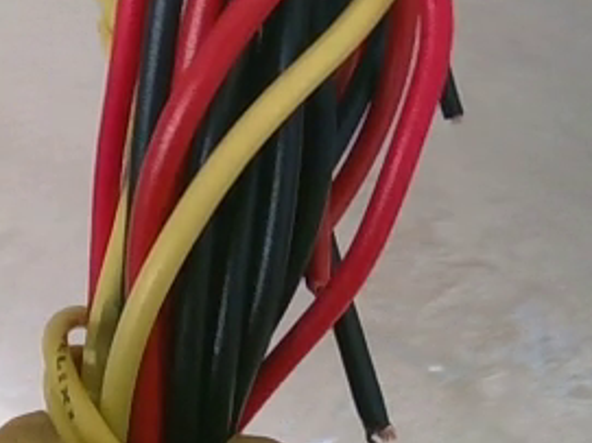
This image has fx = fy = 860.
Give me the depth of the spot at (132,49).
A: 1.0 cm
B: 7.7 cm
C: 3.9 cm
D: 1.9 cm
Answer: B: 7.7 cm
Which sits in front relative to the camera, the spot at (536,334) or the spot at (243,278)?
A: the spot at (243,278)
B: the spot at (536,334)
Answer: A: the spot at (243,278)
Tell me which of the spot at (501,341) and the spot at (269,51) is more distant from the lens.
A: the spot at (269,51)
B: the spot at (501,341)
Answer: B: the spot at (501,341)
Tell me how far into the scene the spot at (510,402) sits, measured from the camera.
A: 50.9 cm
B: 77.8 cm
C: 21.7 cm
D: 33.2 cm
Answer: C: 21.7 cm
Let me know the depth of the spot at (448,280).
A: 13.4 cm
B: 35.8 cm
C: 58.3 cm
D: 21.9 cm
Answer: D: 21.9 cm
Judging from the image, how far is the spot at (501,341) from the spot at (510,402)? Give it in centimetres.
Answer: 1.4 cm.
